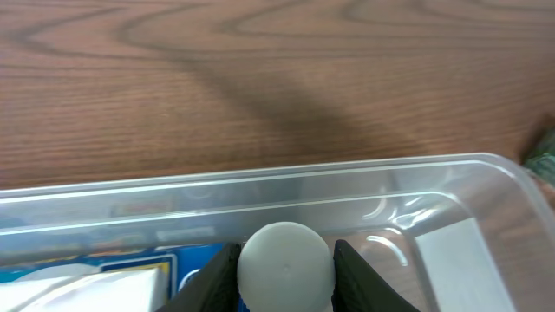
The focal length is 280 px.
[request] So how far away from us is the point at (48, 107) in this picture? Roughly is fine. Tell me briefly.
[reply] 0.24 meters or so.
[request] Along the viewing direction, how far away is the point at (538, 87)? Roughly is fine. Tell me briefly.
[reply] Somewhere near 0.28 meters.
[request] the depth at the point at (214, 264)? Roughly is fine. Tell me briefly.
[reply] It's about 0.08 meters away.
